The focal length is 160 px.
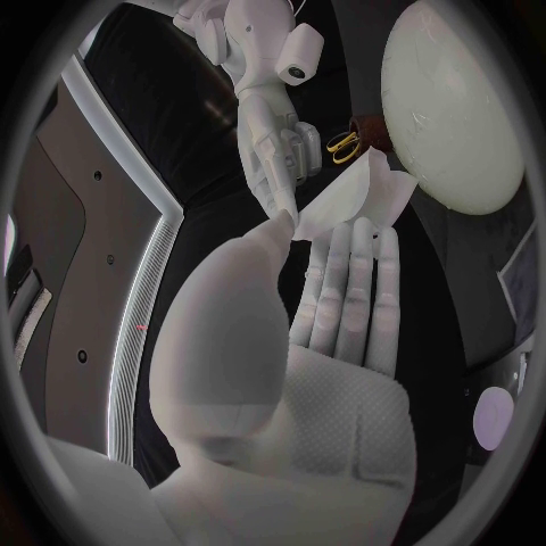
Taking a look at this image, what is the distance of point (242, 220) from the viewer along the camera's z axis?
0.869 meters

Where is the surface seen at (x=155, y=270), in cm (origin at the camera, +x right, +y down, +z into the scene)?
(-105.0, -2.5, 111.5)

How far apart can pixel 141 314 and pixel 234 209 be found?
1055 millimetres

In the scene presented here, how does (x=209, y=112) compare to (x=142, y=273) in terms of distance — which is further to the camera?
(x=142, y=273)

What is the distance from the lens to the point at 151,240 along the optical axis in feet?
3.613

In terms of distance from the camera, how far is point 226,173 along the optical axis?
3.357ft

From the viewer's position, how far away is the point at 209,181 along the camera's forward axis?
3.598 ft

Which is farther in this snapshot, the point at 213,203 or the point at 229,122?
the point at 213,203

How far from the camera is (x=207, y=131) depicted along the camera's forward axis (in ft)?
2.612

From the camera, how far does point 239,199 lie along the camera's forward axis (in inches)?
38.24

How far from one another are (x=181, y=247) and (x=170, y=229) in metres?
0.272

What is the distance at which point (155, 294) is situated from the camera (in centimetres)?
109.8

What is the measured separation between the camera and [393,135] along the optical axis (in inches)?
3.66

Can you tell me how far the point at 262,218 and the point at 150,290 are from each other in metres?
1.097

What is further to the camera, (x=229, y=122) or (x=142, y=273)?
(x=142, y=273)

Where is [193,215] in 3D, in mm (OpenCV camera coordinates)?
(-721, -416, 1229)

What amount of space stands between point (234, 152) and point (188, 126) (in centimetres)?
37.9
